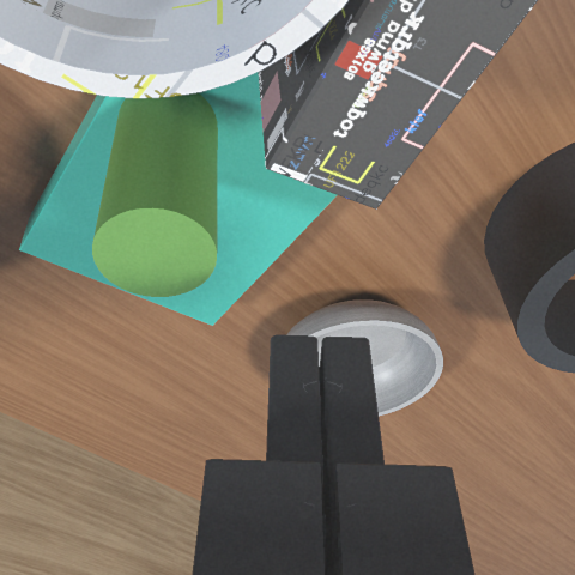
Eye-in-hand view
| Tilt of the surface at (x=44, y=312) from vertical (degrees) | 90 |
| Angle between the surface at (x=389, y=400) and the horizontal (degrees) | 83 |
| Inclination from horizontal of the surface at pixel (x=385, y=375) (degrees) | 50 |
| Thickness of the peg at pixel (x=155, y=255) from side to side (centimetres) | 3.3 |
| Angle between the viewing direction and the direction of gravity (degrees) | 47 |
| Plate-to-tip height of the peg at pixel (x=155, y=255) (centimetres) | 6.2 |
